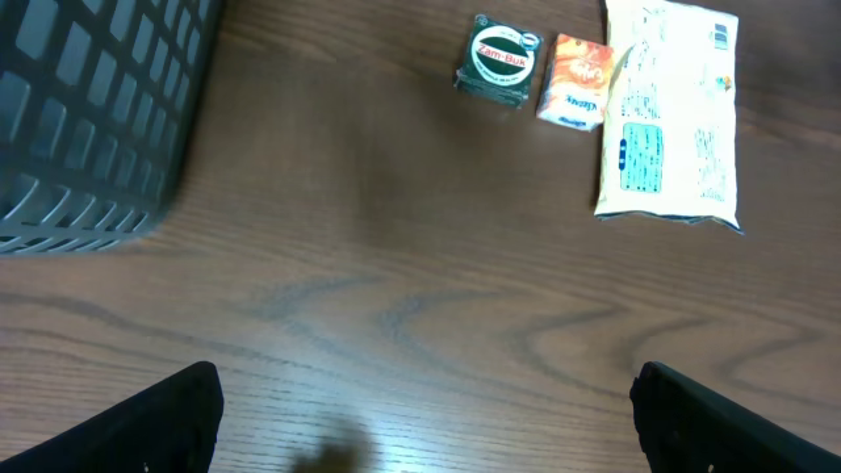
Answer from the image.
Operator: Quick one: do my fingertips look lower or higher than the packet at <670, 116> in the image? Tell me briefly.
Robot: The fingertips are lower in the image.
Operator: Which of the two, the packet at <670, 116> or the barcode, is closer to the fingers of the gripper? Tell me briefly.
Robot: The answer is the packet.
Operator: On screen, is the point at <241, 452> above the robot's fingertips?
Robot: No.
